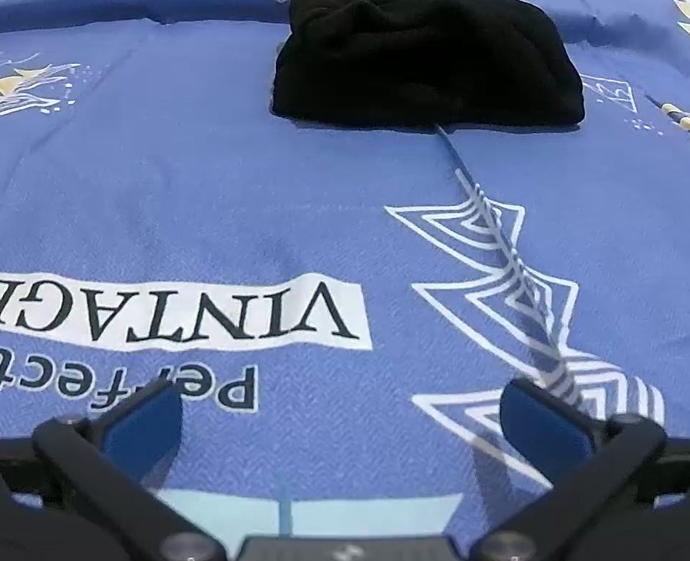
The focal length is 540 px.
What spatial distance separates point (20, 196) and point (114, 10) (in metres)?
0.378

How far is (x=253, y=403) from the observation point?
0.163m

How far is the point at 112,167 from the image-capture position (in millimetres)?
266

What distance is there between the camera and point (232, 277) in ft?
0.691

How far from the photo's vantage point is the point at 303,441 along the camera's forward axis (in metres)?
0.154

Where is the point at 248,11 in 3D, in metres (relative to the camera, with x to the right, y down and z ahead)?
(-0.103, -0.284, 0.516)

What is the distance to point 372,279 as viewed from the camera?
217mm

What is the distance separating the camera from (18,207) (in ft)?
0.754

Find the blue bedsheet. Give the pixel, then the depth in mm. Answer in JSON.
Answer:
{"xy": [188, 166], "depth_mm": 276}

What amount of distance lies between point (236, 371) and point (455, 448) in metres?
0.074

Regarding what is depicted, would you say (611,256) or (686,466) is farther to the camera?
(611,256)

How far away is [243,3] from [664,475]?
565mm

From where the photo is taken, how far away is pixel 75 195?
0.798 feet

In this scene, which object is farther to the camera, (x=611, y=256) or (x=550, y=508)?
(x=611, y=256)

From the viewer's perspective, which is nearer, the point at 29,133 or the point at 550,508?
the point at 550,508

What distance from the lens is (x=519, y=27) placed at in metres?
0.331

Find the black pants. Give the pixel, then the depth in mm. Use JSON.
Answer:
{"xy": [424, 54], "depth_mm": 312}

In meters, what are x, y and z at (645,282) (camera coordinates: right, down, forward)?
(0.139, 0.002, 0.224)

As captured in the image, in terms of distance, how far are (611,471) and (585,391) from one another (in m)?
0.097
